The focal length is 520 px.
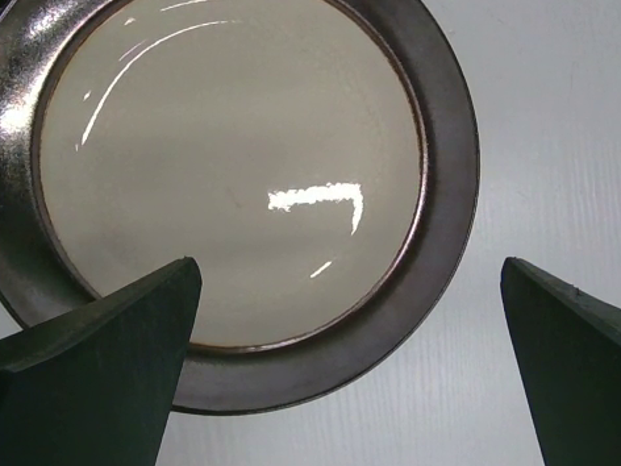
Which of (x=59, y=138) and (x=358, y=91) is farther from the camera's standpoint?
(x=358, y=91)

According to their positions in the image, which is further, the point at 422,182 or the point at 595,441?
the point at 422,182

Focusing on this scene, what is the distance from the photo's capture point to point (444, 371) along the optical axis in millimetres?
285

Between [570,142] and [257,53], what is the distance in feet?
0.601

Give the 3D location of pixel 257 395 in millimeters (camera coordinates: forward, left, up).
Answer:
(235, 23, -72)

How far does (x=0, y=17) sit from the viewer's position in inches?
8.35

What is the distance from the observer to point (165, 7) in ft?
0.761

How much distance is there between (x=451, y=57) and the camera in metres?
0.234

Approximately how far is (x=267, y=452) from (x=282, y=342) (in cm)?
7.4

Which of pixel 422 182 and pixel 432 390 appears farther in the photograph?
pixel 432 390

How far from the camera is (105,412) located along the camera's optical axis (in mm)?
100

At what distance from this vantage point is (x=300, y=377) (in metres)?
0.238

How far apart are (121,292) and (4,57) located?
152mm

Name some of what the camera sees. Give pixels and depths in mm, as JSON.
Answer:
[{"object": "brown-rimmed plate", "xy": [220, 150], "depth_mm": 248}]

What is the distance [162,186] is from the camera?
24.4cm

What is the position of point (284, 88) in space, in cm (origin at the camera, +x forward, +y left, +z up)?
(25.0, 1.2, 7.0)

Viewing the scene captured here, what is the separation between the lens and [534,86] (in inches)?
11.05

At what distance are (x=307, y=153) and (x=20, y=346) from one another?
0.181 meters
